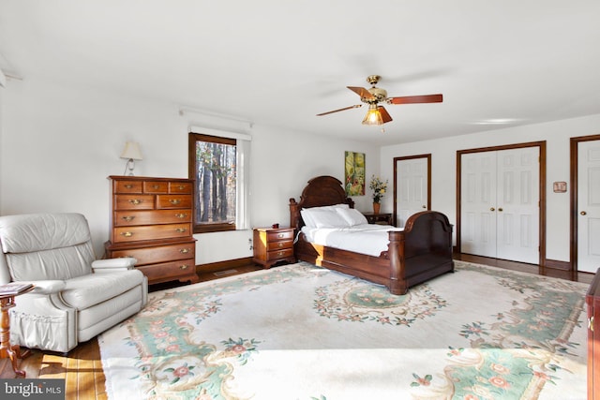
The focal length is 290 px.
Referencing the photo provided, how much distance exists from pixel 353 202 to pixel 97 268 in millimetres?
4737

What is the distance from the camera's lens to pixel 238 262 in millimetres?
4770

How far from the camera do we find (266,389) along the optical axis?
177 cm

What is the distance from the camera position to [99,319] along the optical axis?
2367mm

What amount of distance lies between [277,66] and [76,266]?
2.74m

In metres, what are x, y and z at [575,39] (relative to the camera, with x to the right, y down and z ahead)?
(2.15, -1.25, 2.26)

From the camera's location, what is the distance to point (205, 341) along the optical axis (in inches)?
92.1

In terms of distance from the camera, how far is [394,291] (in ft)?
11.3

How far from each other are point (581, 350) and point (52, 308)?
3.95 m

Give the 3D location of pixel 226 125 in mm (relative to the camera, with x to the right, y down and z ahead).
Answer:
(-1171, -1193, 4602)

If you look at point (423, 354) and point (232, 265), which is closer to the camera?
point (423, 354)

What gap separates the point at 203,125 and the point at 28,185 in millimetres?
2159

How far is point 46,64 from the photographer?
2.79 m

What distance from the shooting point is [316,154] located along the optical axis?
5.83 m

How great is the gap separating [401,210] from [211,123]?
466cm

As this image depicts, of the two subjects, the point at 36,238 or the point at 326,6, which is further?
the point at 36,238

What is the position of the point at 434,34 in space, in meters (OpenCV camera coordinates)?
(1.02, -1.26, 2.20)

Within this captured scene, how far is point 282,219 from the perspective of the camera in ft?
17.5

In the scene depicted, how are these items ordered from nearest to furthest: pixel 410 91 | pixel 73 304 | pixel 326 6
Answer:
pixel 326 6
pixel 73 304
pixel 410 91

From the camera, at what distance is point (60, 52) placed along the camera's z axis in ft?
8.41

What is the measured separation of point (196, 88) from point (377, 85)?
6.83 feet

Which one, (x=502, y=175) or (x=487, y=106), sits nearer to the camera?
(x=487, y=106)

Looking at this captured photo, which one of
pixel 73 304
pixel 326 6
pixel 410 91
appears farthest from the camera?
pixel 410 91
